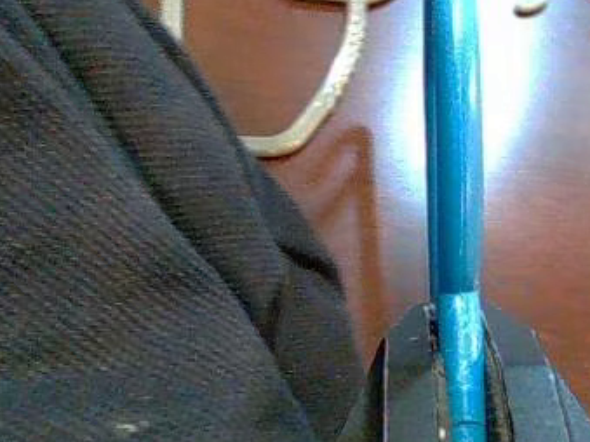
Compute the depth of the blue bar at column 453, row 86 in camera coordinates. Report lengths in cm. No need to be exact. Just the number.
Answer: 9
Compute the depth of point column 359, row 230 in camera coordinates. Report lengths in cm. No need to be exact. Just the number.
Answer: 24
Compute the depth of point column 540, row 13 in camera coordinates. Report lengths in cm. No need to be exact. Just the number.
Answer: 36
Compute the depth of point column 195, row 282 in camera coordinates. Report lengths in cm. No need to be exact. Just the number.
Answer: 10
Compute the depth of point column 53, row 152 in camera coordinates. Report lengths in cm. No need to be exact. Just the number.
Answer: 10
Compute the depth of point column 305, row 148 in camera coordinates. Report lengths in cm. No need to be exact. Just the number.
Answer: 26
